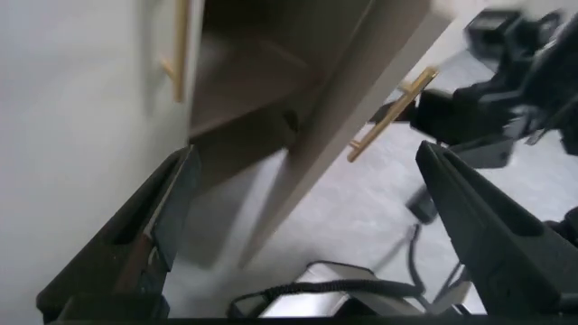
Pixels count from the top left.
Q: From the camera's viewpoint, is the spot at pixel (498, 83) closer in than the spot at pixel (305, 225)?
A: yes
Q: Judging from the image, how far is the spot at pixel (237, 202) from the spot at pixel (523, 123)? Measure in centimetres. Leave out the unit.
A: 73.3
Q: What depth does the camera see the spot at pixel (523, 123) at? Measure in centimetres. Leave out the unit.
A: 29.2
